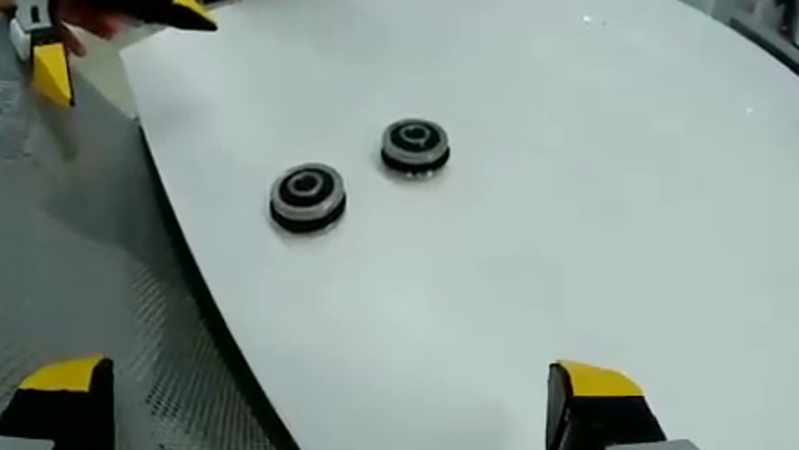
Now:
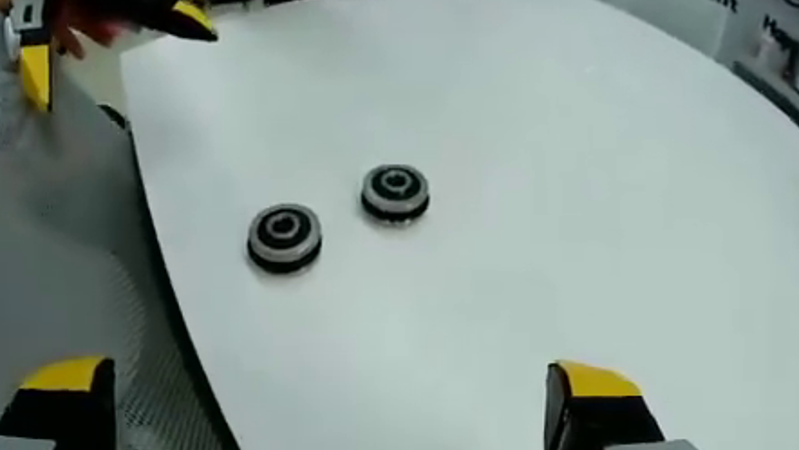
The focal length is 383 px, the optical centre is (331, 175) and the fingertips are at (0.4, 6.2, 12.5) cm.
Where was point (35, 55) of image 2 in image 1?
[49, 52]
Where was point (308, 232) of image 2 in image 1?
[331, 189]
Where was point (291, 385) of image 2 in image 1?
[327, 350]
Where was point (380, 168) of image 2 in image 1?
[398, 123]
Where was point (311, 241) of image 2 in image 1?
[335, 197]
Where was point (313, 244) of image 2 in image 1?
[337, 200]
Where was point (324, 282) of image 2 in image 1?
[350, 240]
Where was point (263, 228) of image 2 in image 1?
[284, 188]
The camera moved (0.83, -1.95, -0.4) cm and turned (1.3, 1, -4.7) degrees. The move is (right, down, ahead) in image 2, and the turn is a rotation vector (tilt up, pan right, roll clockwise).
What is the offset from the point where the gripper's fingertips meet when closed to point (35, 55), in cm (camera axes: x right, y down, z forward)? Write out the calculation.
In image 1: (49, 52)
Lens distortion: too large to triangulate
Depth by eye ≈ 17.5 cm
Right of the camera ≈ -18.2 cm
Down from the camera ≈ -7.4 cm
From the fingertips = (right, down, depth) - fingertips = (-18.2, -7.4, 17.5) - (0.4, 6.2, 12.5) = (-18.6, -13.6, 5.0) cm
Between the fingers? no
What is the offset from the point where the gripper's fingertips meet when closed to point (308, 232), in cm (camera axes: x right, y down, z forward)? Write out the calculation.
In image 1: (331, 189)
Lens distortion: small
With the camera's turn undone = (331, 189) rotated by (-1.3, -1, 4.7) degrees = (323, 197)
Shift in y = 197 - 232 = -35 px
Pixels from centre = 197 - 175 = 22 px
Depth = (focal length * move down - pixels from centre * move ahead) / shift = (383 * (-1.95) - 22 * (-0.4)) / (-35) = (-746.85 - (-8.8)) / (-35) = -738.05 / (-35) = 21.1 cm
Right of the camera = (x - centre x) * depth / focal length = (308 - 331) * 21.1 / 383 = -1.3 cm
Down from the camera = (y - centre y) * depth / focal length = (232 - 175) * 21.1 / 383 = 3.1 cm
From the fingertips = (right, down, depth) - fingertips = (-1.3, 3.1, 21.1) - (0.4, 6.2, 12.5) = (-1.7, -3.1, 8.6) cm
Between the fingers? no
